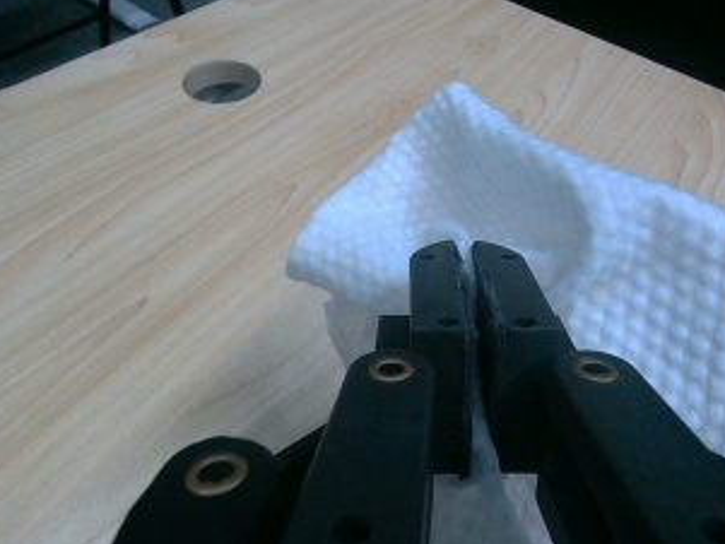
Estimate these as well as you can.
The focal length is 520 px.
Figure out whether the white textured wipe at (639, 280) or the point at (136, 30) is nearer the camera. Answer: The white textured wipe at (639, 280).
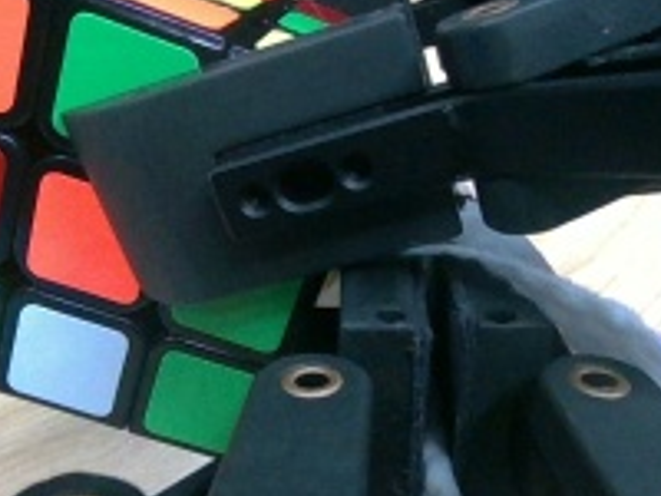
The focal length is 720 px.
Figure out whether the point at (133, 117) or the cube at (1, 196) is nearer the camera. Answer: The point at (133, 117).
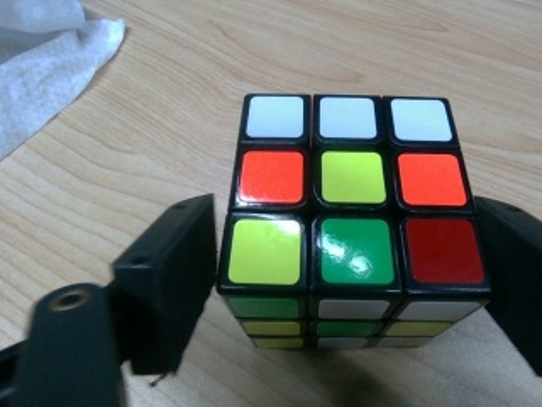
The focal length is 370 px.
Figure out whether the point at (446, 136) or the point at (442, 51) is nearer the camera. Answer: The point at (446, 136).
